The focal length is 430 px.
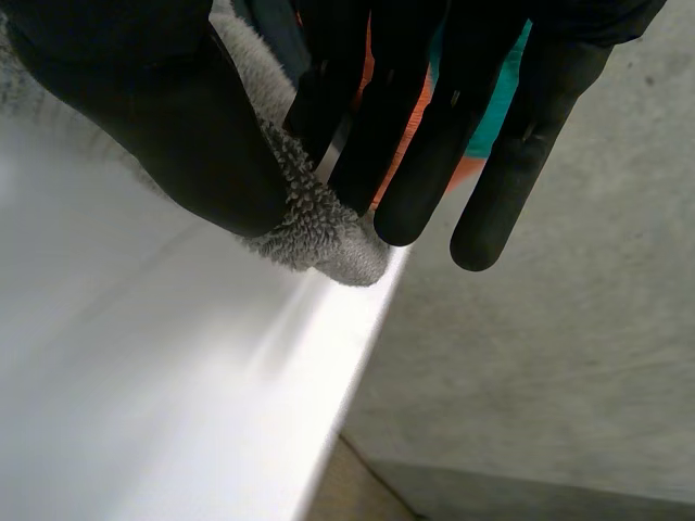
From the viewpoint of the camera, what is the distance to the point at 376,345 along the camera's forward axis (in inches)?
38.44

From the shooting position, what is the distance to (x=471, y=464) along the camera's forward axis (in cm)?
109.5

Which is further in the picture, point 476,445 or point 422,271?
point 476,445

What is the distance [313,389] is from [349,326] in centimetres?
5.1

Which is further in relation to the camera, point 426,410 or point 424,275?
point 426,410

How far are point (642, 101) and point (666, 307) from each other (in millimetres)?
346

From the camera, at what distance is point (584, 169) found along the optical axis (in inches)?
24.41

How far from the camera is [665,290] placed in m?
0.675

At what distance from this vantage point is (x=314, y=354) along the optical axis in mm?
243

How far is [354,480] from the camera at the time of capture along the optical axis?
4.132ft

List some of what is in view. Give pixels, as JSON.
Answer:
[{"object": "towel", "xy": [321, 224]}]

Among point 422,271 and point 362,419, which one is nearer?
point 422,271

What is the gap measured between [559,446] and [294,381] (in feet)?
3.127

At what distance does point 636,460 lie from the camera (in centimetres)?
89.3

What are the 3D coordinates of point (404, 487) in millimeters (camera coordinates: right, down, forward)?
(182, 691, 1273)

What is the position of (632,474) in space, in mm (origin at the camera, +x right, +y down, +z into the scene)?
(626, 473, 918)

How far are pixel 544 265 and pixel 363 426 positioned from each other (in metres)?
0.695

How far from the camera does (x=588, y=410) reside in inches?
34.02
